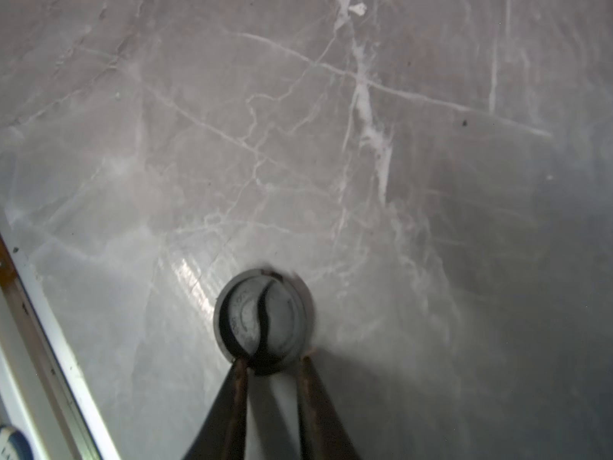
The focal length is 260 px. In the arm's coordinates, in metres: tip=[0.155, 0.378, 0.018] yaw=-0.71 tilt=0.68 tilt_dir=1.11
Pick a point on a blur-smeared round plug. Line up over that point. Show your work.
Blur-smeared round plug: at (282, 314)
Where the gripper would land: (275, 369)
Offset right in the picture: about 0.003 m
Offset up in the picture: about 0.018 m
Picture right, in the arm's axes = (cos(yaw), sin(yaw)) = (cos(-0.71), sin(-0.71)) = (0.758, -0.652)
Picture up, in the arm's axes = (-sin(yaw), cos(yaw)) = (0.652, 0.758)
Move = offset right * picture right + offset up * picture up = 0.003 * (0.758, -0.652) + 0.018 * (0.652, 0.758) = (0.014, 0.012) m
New position = tip + move = (0.155, 0.378) + (0.014, 0.012) = (0.169, 0.390) m
Distance to move = sqrt(0.014^2 + 0.012^2) = 0.018 m
Lined up already (within 0.02 m)? 0.018 < 0.02, so yes
